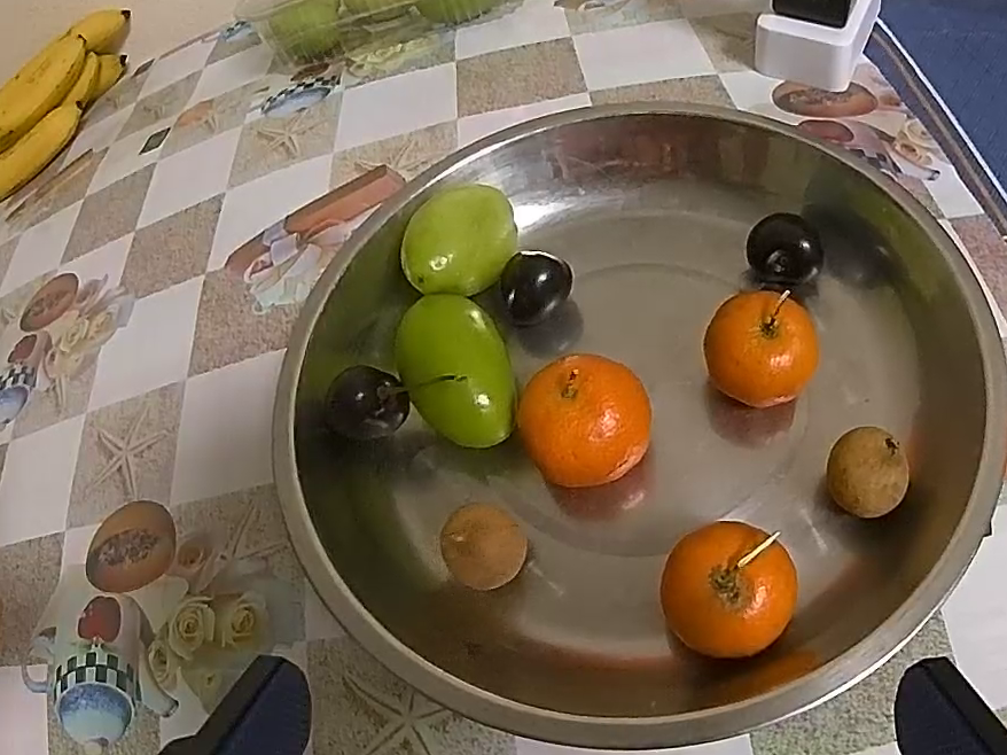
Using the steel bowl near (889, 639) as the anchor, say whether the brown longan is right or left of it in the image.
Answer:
left
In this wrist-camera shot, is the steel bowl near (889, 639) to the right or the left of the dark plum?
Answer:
right
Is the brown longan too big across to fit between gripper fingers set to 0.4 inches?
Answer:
yes
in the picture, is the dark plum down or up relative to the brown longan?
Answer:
up
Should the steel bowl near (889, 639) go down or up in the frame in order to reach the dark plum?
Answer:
up
